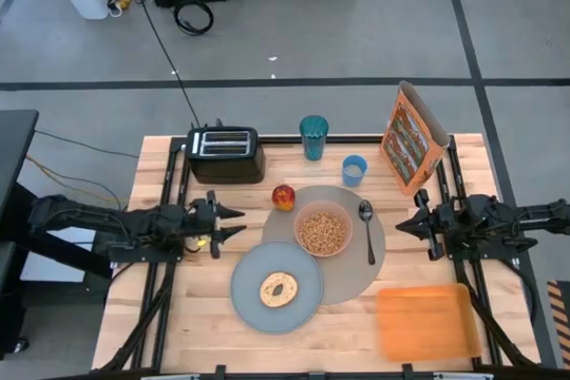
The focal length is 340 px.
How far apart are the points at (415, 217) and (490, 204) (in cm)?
17.4
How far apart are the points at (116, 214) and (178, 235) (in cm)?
15.8
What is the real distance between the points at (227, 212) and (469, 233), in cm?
65.9
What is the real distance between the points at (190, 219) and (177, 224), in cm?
6.5
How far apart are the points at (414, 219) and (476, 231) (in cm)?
19.2
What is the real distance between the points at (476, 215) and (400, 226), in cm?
17.7
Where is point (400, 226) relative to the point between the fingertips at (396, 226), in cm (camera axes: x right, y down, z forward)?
0.9, -0.1, -0.6
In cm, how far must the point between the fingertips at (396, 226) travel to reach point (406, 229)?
2.7
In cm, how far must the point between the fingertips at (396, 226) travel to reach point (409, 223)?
3.3
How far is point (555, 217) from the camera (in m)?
0.862
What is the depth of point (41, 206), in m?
0.818
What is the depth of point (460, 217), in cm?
84.8
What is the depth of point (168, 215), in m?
0.792
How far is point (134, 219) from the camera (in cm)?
84.6
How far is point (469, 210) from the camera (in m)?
0.801
